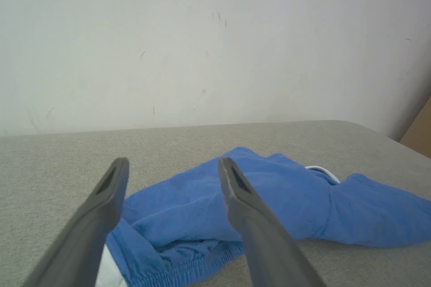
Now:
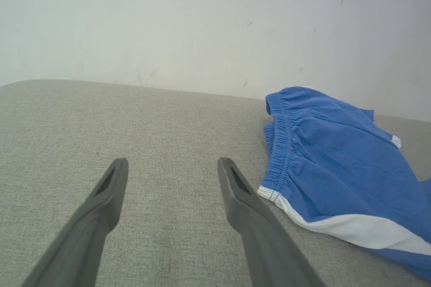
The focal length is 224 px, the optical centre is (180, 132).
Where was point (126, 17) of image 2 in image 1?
[0, 60]
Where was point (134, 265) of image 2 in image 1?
out of view
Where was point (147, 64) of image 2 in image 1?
[38, 107]
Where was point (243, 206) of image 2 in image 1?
on the gripper
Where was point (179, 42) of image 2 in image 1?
[70, 80]
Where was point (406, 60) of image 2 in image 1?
[291, 69]
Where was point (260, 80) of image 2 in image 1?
[167, 106]
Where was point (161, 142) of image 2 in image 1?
[27, 216]
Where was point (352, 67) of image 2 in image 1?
[247, 82]
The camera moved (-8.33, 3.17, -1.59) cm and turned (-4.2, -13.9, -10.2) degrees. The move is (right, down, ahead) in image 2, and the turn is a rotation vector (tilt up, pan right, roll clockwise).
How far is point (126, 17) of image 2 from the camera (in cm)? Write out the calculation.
In image 1: (0, 60)
Lens distortion: too large to triangulate
Depth ≈ 47.6 cm
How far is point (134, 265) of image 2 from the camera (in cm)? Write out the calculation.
In image 1: out of view, so can't triangulate
Depth ≈ 16.4 cm
